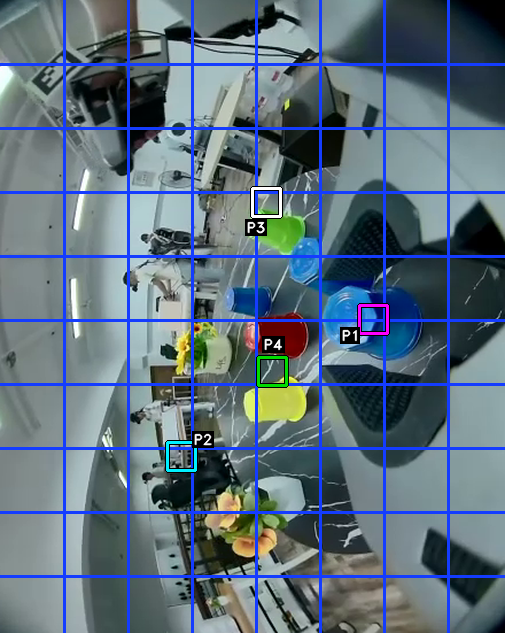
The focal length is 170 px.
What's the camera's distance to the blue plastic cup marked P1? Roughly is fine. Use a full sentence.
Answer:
The blue plastic cup marked P1 lies at roughly 4 in from the camera.
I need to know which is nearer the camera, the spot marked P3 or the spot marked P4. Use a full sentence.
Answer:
Looking at the spot marked P3 and the spot marked P4, what sits nearer the lens is the spot marked P4.
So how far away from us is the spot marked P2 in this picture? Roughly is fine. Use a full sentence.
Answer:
The picture puts the spot marked P2 at a depth of 79 in.
